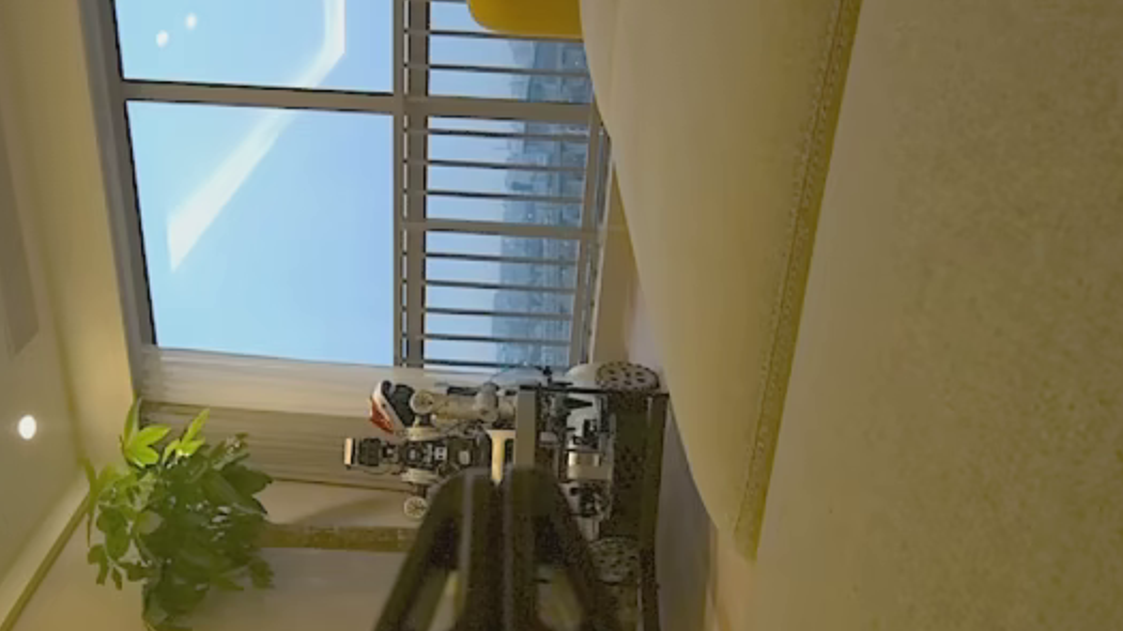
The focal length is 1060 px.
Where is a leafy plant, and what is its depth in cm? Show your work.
Pixel: (174, 514)
Edge pixels: (86, 526), (263, 522)
Apparent span = √((263 - 86)² + (526 - 522)²) = 177 px
Physical span ≈ 65.4 cm
Depth = focal length · physical span / apparent span = 1060 · 65.4 / 177 = 391.7 cm
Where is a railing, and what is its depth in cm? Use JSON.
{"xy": [497, 118], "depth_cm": 424.0}
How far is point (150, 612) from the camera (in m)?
3.85
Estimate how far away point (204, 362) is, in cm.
482.7
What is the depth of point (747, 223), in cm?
69.5
